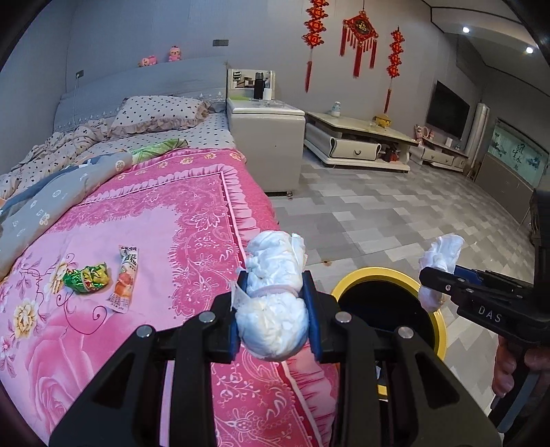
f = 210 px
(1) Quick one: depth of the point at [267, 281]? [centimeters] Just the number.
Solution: 10.5
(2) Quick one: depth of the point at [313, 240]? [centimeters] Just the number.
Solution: 115.9
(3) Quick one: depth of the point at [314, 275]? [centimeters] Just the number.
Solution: 96.2
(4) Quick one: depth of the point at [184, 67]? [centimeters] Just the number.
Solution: 144.6
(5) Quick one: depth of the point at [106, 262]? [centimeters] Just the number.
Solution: 30.8
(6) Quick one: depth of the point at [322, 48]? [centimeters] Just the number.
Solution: 175.8
